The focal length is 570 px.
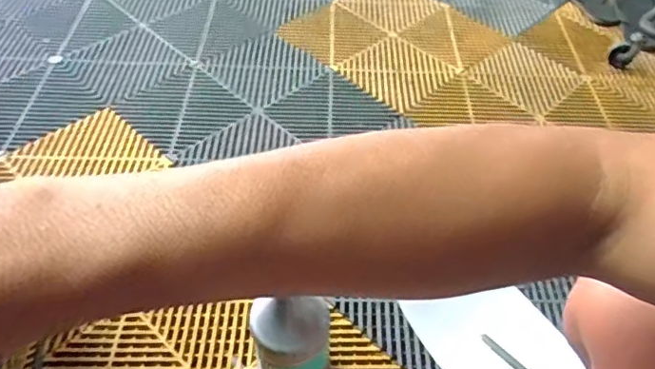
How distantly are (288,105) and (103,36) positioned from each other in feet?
1.49

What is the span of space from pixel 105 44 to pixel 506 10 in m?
0.95

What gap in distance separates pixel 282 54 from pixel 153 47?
0.897 feet

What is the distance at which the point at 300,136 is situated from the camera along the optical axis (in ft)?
3.60

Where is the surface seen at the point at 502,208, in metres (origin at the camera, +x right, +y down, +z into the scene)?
(0.074, 0.010, 0.234)

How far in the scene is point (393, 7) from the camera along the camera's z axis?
55.93 inches

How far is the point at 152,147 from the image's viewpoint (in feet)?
3.40

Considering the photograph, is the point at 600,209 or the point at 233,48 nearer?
the point at 600,209

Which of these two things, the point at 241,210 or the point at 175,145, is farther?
the point at 175,145

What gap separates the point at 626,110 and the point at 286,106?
0.70m

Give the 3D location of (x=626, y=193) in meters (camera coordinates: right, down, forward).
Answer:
(0.126, 0.004, 0.229)

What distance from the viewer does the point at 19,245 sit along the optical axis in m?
0.20

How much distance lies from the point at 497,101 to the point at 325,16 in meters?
0.47

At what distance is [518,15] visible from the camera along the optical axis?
139.2 cm

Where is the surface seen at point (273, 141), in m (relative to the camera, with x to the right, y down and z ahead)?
(-0.100, -0.082, 1.085)

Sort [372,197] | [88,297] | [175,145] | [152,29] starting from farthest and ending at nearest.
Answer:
[152,29]
[175,145]
[372,197]
[88,297]

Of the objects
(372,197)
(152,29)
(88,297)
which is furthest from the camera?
(152,29)

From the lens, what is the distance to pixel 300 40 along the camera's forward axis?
130.0 centimetres

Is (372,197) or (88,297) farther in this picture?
(372,197)

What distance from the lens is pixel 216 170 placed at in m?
0.23

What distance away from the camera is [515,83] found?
3.881 feet

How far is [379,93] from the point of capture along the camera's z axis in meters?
1.17

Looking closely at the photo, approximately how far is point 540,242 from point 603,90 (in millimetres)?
1054
